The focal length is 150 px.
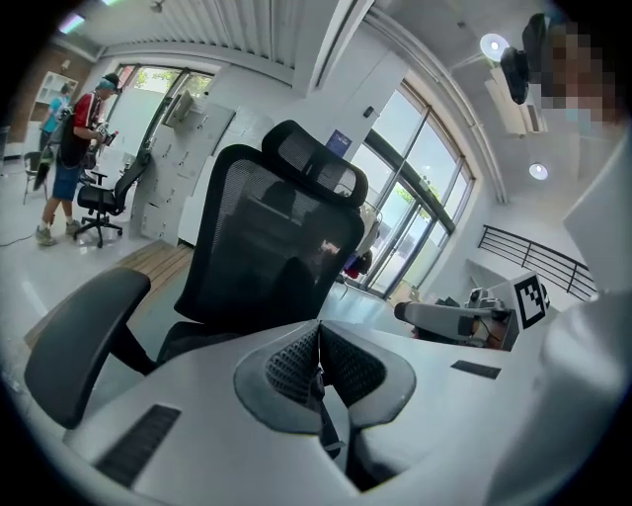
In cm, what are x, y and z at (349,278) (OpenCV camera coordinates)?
(64.4, 59.6, 299.4)

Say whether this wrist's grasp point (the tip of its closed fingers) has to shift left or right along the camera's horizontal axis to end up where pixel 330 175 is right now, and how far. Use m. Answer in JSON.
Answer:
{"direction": "right", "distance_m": 0.034}

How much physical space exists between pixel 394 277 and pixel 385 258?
2.164ft

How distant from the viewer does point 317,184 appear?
45.4 cm

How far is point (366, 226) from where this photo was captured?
7.236ft

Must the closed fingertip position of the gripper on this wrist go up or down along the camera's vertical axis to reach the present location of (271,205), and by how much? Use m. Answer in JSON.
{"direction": "up", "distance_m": 0.182}

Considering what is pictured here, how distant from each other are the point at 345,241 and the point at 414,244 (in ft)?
11.101

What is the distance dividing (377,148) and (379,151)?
2.60 inches

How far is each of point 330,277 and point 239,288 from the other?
309 mm

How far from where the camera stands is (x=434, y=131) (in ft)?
7.661

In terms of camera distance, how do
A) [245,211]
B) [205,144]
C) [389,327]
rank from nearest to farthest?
[245,211], [205,144], [389,327]

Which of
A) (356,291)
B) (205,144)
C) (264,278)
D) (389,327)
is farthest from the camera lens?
(356,291)

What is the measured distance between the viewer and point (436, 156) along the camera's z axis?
100.14 inches

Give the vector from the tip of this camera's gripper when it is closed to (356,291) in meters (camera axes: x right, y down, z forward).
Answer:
(0.849, 0.861, 3.026)

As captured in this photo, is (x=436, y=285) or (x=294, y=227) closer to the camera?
(x=294, y=227)

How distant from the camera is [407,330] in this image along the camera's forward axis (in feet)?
8.030

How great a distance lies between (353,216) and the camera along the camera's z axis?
53.1cm

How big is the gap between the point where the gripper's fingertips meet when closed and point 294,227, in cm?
37.3

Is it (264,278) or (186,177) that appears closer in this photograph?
(264,278)

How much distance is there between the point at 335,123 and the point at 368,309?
3.158 meters

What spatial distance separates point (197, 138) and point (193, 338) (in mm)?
1959

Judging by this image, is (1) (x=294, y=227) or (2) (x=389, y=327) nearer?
(1) (x=294, y=227)

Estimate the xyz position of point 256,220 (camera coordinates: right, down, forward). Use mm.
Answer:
(-175, -81, 405)

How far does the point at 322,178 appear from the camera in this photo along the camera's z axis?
0.455 m

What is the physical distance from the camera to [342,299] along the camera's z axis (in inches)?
100.28

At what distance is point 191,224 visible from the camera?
4.535ft

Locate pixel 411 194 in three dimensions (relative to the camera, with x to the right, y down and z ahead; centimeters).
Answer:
(195.5, -115.2, 272.5)
